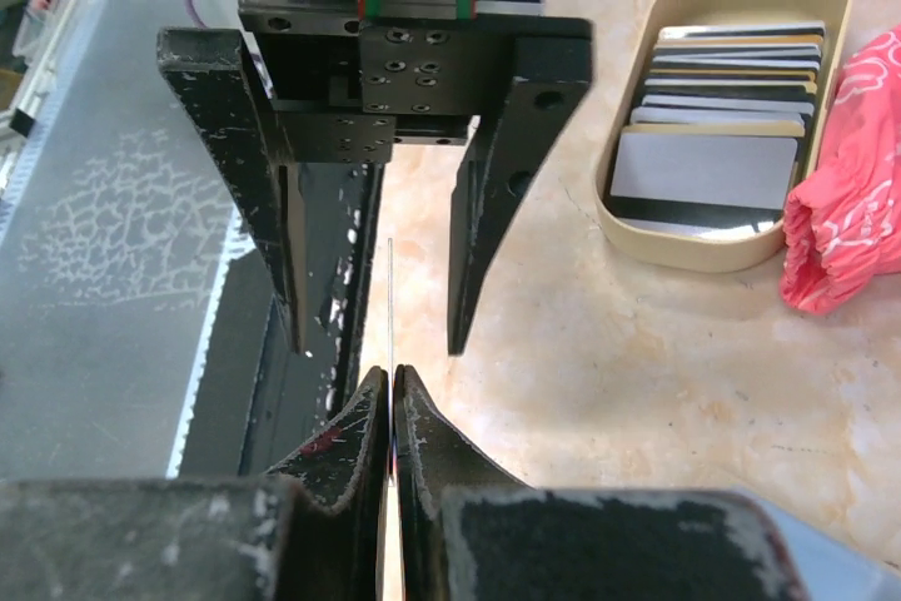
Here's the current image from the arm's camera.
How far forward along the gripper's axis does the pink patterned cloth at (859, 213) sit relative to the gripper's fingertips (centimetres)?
9.1 centimetres ahead.
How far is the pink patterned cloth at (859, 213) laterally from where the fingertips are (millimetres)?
Just about 191 millimetres to the right.
